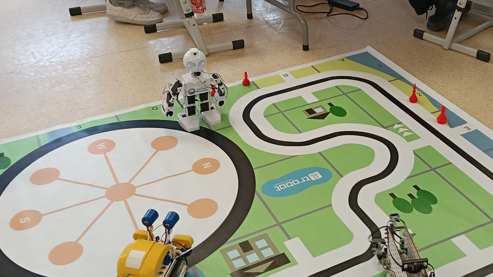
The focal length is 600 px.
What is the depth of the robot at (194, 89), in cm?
230.4
